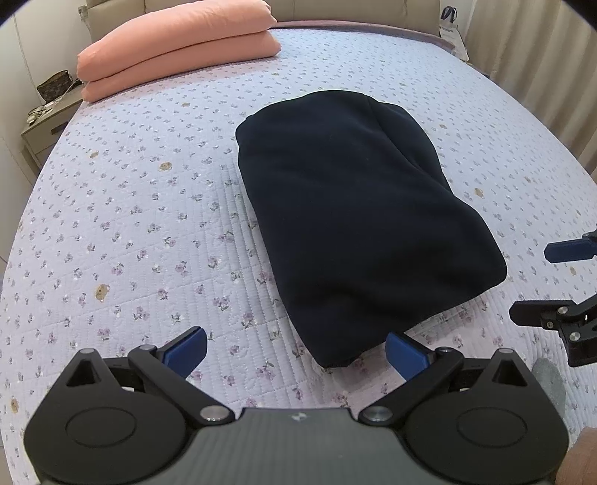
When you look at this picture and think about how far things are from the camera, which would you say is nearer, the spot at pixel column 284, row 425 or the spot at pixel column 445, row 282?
The spot at pixel column 284, row 425.

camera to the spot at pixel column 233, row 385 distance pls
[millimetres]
223 mm or so.

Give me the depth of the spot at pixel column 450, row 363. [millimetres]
Depth: 80 mm.

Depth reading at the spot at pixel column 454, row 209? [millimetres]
Approximately 227 mm.

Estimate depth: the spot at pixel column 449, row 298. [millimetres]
219 mm, roughly.

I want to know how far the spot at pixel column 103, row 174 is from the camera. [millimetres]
Estimated at 364 mm.

